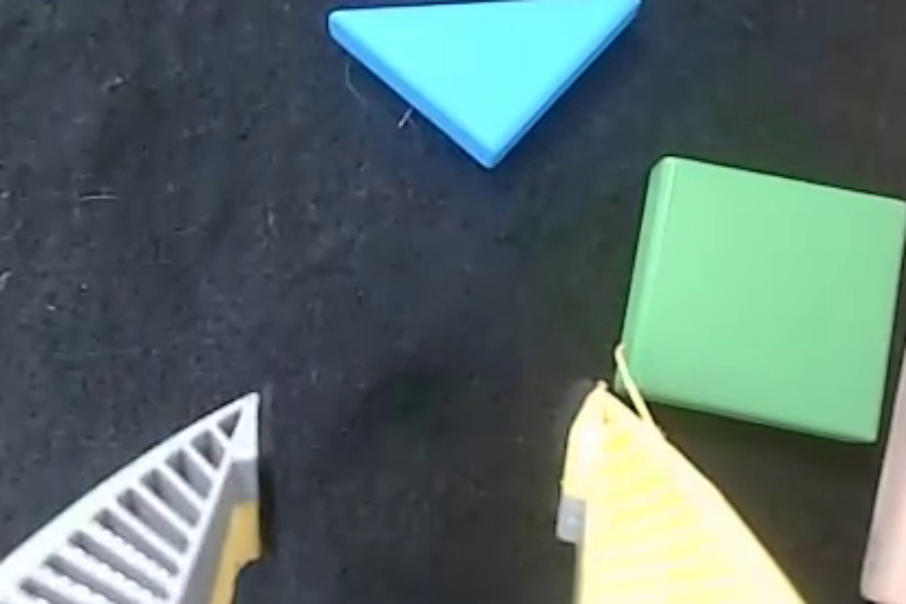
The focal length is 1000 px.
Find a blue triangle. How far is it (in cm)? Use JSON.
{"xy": [490, 67], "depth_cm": 15.3}
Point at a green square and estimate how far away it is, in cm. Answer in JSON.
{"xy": [766, 296], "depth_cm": 14.2}
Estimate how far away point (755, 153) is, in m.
0.155
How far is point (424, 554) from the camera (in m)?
0.149
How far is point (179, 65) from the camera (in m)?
0.165
